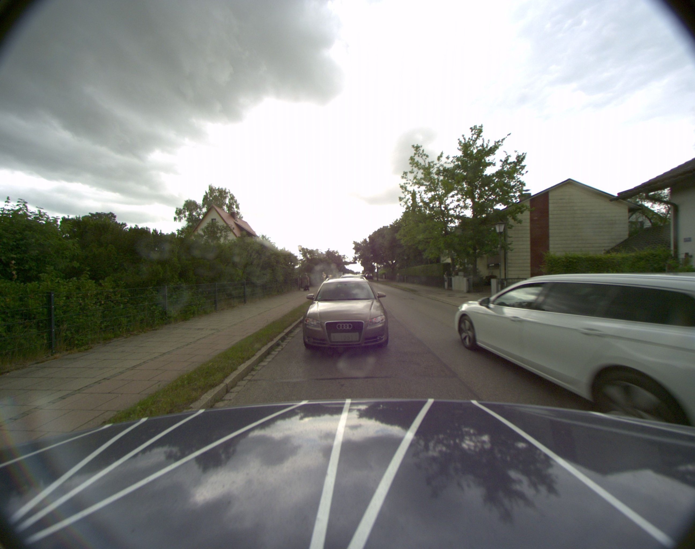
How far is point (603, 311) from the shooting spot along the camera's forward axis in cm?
239

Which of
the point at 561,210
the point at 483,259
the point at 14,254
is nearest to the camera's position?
the point at 14,254

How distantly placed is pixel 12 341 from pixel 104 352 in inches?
46.2

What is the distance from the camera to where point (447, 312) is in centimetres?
1022

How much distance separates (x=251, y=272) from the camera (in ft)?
45.0

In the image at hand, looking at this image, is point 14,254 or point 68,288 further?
point 68,288

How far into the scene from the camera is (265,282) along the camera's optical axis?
47.5ft

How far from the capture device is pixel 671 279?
610 centimetres

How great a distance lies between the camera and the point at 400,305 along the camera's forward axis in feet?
41.3

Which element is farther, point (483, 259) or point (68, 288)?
point (483, 259)

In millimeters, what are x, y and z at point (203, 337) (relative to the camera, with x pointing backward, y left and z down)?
(-6192, 3701, 1518)

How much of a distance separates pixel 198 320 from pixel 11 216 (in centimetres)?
448

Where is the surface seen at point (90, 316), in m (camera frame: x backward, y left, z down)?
(-5.10, 5.39, 0.81)

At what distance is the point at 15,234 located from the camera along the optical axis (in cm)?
467

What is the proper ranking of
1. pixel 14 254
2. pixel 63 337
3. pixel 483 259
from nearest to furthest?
1. pixel 63 337
2. pixel 14 254
3. pixel 483 259

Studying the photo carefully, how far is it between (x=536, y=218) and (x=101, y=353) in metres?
25.7

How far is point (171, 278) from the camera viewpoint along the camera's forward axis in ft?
23.5

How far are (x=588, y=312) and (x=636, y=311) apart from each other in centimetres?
34

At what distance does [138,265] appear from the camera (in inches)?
293

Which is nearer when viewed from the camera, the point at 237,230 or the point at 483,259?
the point at 483,259

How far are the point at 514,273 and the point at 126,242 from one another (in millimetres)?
23544

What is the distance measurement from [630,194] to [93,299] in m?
18.8

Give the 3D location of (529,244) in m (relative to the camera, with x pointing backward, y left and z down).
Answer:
(-19.73, -14.63, -2.64)
